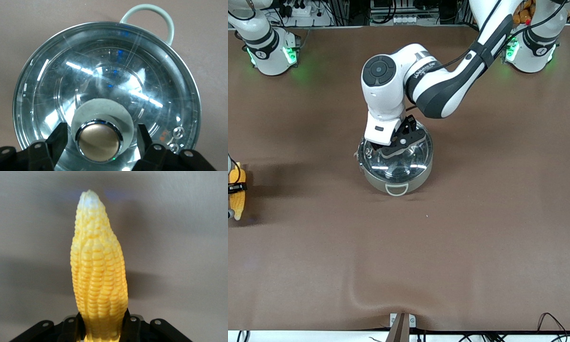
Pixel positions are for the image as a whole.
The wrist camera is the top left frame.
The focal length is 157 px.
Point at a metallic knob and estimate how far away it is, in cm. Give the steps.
Position in the image: (99, 139)
Endpoints: (81, 104), (121, 153)
Span in pixels = sqrt((121 - 81)^2 + (153 - 104)^2) = 63 px
True span ≈ 6.1 cm
Distance from the camera = focal length * true span / span in pixels = 157 * 6.1 / 63 = 15.2 cm
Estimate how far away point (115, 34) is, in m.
0.19
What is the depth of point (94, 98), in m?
0.26
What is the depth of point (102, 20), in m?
0.32
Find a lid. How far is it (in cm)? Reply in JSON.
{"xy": [103, 70], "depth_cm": 24.6}
